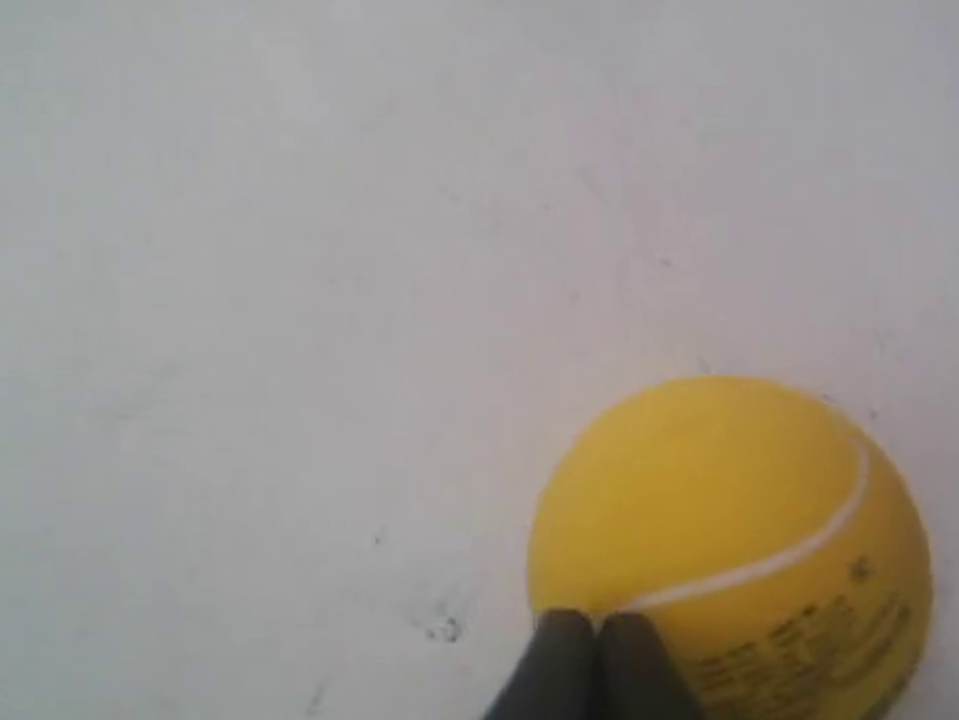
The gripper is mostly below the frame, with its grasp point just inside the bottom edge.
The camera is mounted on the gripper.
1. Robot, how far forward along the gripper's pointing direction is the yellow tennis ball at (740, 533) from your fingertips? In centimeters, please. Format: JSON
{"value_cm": 1.7}
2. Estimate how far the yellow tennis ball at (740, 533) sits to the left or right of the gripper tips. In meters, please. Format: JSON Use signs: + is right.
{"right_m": 0.020}
